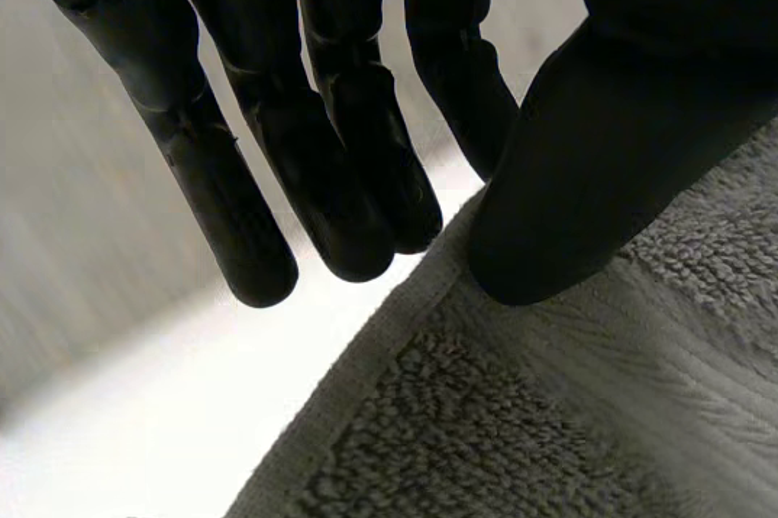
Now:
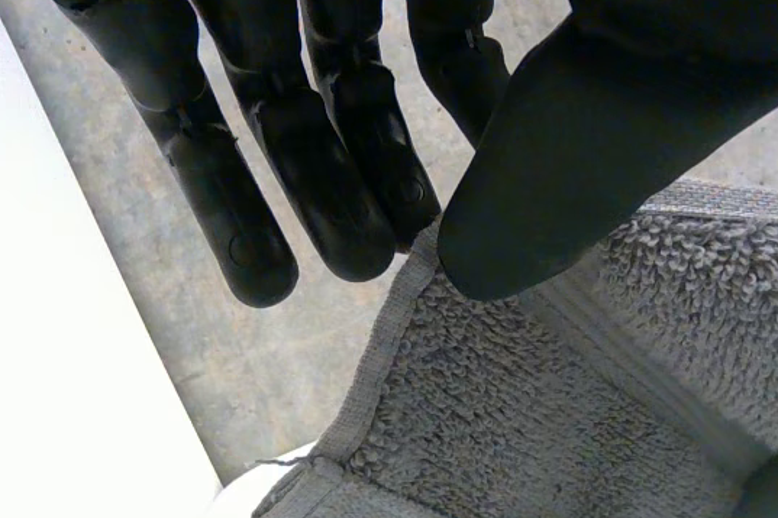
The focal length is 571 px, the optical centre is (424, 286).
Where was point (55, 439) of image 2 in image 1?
out of view
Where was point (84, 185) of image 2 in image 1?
out of view
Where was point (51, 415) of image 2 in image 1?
out of view
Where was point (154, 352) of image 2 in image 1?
out of view
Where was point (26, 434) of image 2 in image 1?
out of view
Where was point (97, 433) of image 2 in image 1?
out of view
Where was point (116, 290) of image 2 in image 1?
out of view
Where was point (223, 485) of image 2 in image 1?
out of view
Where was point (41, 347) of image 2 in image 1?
out of view
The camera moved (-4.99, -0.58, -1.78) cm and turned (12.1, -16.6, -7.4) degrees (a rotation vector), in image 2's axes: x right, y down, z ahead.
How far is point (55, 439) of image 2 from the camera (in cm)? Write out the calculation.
In image 1: out of view, so can't triangulate
Estimated depth ≈ 48.4 cm
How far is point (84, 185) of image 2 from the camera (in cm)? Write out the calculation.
In image 1: out of view, so can't triangulate
Estimated depth ≈ 67.2 cm
